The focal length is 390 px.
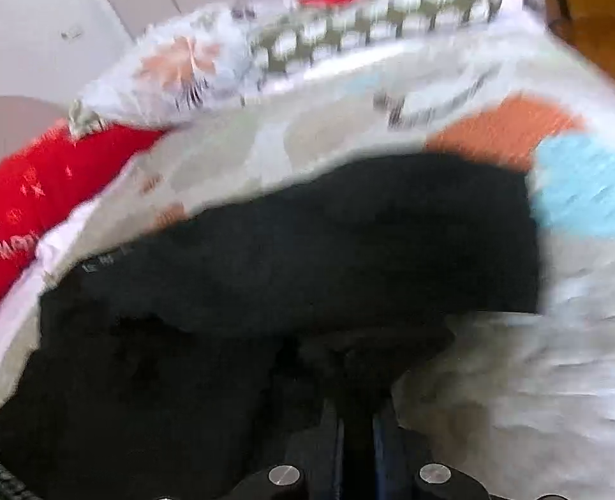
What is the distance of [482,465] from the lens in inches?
4.54

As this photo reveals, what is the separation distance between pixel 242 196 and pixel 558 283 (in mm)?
285

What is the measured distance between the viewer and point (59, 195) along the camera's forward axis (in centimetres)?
72.3

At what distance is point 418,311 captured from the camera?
0.153 m

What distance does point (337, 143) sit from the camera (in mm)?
342

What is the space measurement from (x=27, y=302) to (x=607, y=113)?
84.7 centimetres

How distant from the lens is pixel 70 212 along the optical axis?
74.7 cm

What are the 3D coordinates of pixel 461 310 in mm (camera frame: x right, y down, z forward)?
(62, 23, 148)

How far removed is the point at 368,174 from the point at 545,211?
0.101 metres

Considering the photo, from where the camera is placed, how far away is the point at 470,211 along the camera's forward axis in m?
0.175

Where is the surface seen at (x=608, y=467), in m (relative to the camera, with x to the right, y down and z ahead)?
(0.102, 0.072, 0.089)

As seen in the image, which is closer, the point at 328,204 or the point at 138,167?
the point at 328,204

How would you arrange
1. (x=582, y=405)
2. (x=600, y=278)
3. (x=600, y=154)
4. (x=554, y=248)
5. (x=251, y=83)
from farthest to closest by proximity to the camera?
1. (x=251, y=83)
2. (x=600, y=154)
3. (x=554, y=248)
4. (x=600, y=278)
5. (x=582, y=405)

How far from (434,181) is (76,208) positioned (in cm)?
79.6

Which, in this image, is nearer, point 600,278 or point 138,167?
point 600,278

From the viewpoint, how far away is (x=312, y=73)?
22.88 inches

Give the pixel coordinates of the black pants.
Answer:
(280, 265)

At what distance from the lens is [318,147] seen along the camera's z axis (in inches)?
13.97
